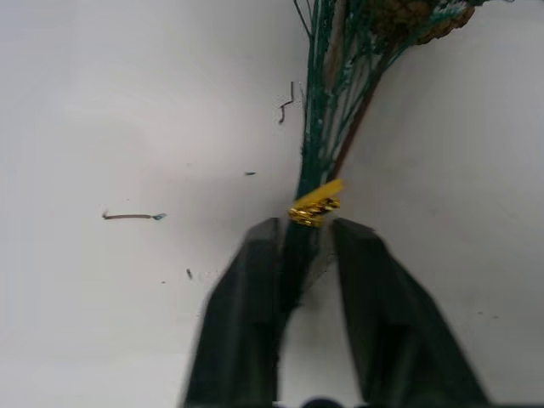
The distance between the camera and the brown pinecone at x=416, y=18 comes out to 8.9 centimeters.
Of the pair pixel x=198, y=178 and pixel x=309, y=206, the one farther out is pixel x=198, y=178.
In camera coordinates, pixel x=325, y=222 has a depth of 10.5 centimeters.
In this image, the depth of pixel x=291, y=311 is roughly 9.9 centimeters.
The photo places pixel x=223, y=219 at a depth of 11.5 centimeters.
